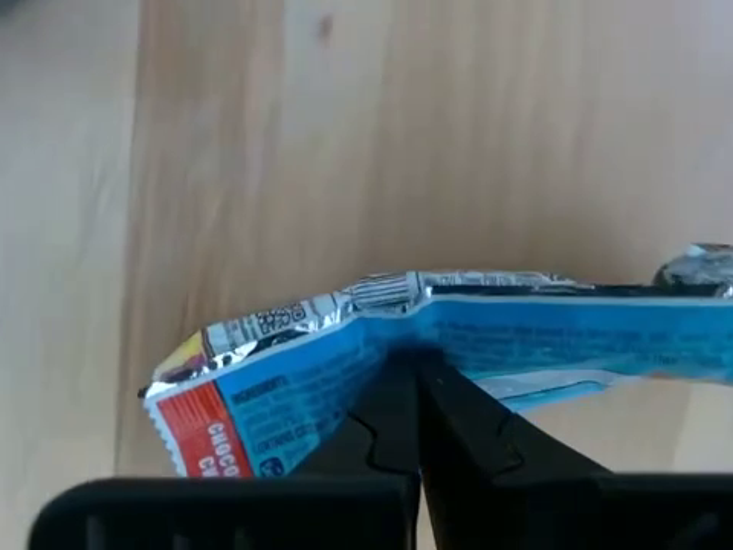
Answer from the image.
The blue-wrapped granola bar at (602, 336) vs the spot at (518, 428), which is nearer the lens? spot at (518, 428)
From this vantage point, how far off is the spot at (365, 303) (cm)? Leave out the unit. 10.0
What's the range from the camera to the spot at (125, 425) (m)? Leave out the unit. 0.109
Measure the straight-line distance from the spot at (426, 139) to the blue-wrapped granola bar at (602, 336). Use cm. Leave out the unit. 5.6
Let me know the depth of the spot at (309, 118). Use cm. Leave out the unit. 9.8
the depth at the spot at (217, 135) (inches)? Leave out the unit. 3.8
